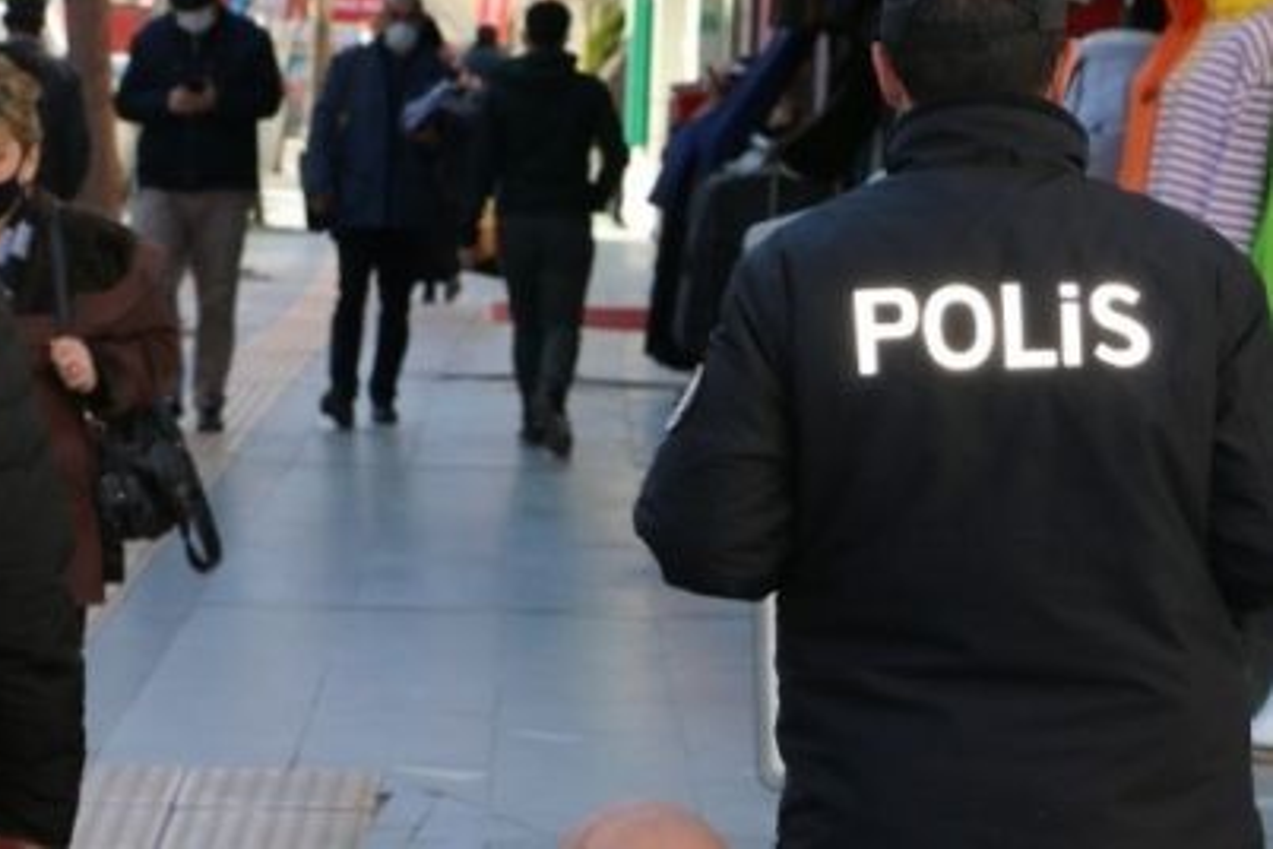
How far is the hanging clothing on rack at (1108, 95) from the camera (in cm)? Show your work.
Edges: (1131, 28), (1090, 174)
Actual span: about 33.0 cm
Span in pixels = sqrt((1131 - 1090)^2 + (174 - 28)^2) = 152 px
Focal length: about 4480 px
Depth = focal length * actual span / span in pixels = 4480 * 33.0 / 152 = 972.6 cm
